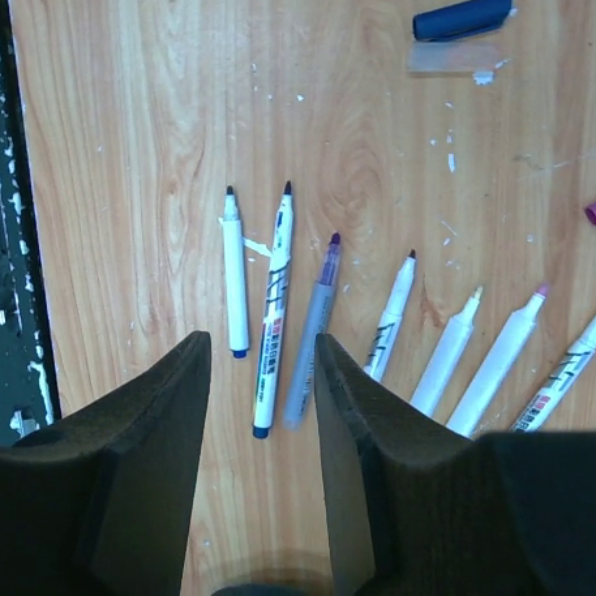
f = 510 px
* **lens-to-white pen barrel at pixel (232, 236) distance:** 25 centimeters.
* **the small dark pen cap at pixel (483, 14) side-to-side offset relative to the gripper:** Right 9 centimeters.
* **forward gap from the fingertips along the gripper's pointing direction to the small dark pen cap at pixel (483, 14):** 15 centimeters.
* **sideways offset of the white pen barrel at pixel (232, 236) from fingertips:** Left 2 centimeters.
